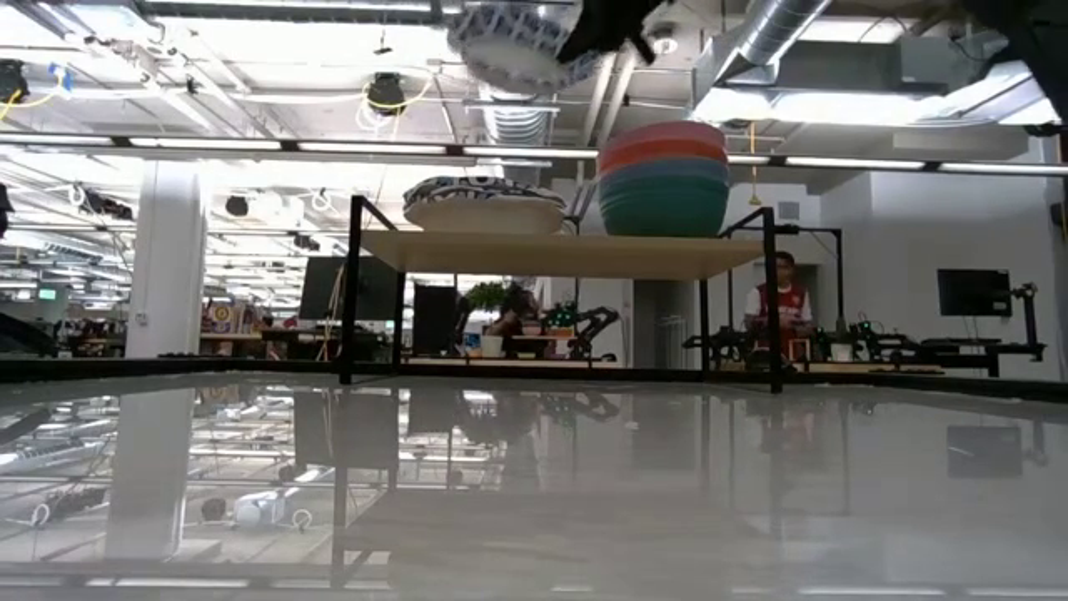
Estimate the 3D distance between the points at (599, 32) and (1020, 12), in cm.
37.8
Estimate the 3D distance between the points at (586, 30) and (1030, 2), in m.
0.40
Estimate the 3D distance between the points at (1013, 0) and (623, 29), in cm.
37.1
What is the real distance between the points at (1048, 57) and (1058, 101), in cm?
3.8
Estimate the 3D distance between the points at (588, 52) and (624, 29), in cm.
5.3
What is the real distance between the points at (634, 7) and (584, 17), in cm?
6.2
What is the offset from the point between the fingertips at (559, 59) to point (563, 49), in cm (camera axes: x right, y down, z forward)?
0.4, -0.7, -1.1
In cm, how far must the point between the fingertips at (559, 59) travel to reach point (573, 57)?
1.8
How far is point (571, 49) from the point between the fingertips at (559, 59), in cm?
2.5
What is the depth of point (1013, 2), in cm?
42.5
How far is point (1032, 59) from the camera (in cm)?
43.8
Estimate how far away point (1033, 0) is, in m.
0.42
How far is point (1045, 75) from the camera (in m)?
0.43
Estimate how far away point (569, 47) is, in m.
0.66
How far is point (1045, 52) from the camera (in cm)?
41.6
